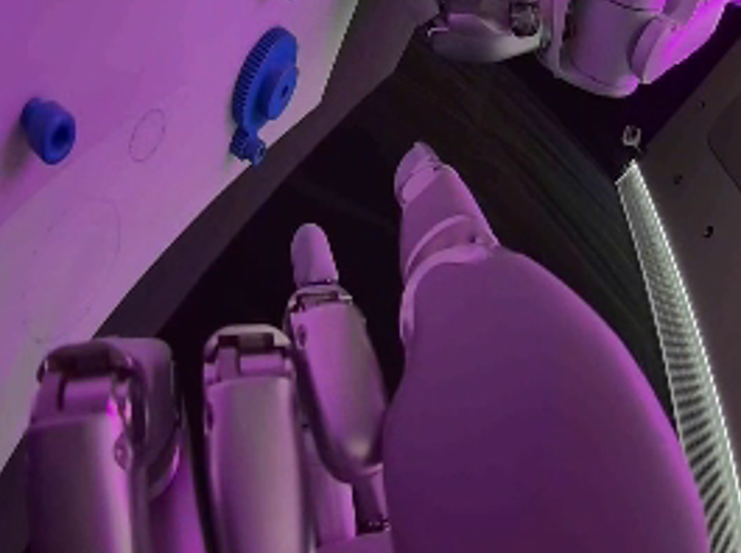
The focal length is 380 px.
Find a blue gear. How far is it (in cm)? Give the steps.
Location: (269, 79)
Opposite edges: (233, 152), (290, 33)
Span in pixels = sqrt((290 - 233)**2 + (152 - 33)**2) = 132 px
Real span ~ 7.5 cm
Depth = focal length * real span / span in pixels = 380 * 7.5 / 132 = 21.6 cm
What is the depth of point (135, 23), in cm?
10.2
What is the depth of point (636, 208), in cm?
227.9
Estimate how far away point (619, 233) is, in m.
2.054
